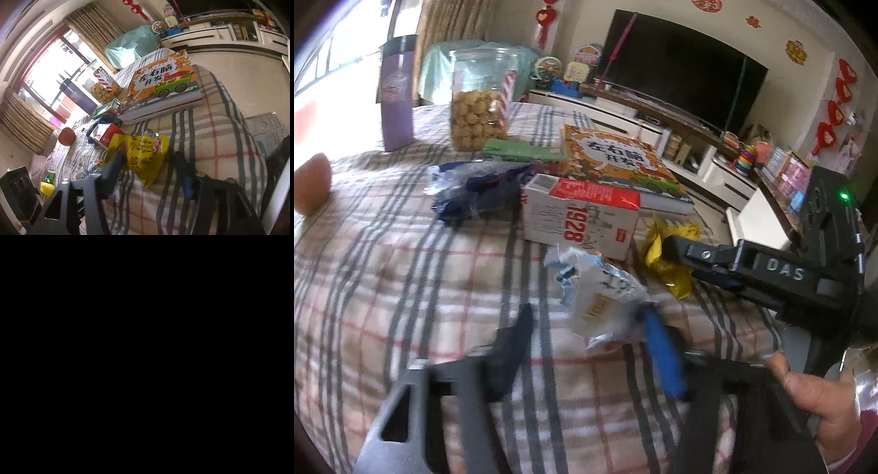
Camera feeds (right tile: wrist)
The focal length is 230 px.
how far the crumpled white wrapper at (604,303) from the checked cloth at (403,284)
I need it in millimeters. Somewhere around 143 mm.
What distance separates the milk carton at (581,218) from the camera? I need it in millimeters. The depth is 159 mm.
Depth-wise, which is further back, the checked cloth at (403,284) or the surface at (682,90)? Probably the surface at (682,90).
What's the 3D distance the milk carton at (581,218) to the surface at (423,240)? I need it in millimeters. It comes to 134 mm.
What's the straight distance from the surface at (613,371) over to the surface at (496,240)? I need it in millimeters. 131 mm or so.
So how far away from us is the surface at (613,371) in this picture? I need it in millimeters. It's 124 mm away.
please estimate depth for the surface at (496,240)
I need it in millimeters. Roughly 170 mm from the viewpoint.
